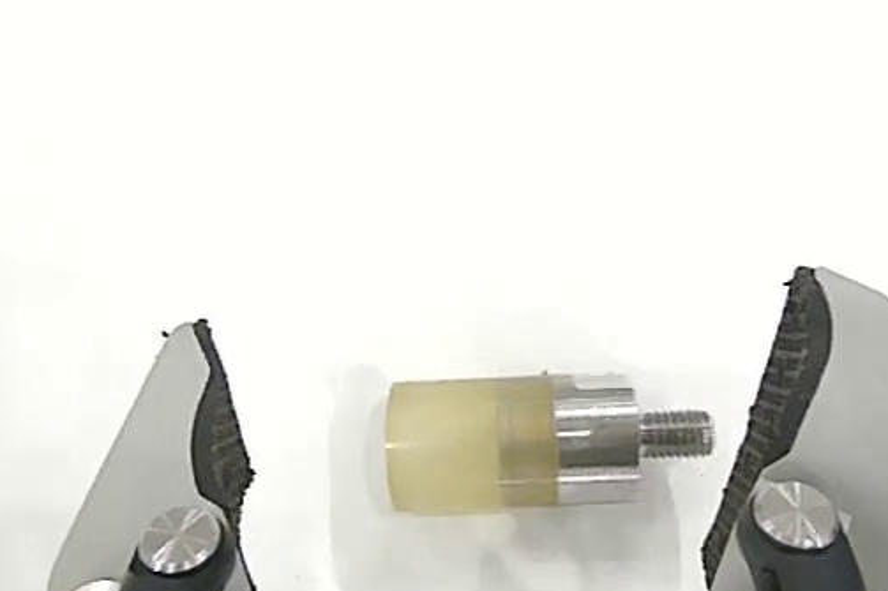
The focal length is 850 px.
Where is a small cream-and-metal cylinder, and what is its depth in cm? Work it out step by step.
Position in the image: (489, 452)
Opposite edges: (383, 451), (713, 434)
Size in pixels = sqrt((713 - 383)^2 + (451 - 434)^2) = 330 px
Actual size ≈ 6.2 cm
Distance = focal length * actual size / size in pixels = 850 * 6.2 / 330 = 16.0 cm
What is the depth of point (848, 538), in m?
0.084
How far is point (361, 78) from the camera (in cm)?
20.0
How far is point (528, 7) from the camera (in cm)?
20.2
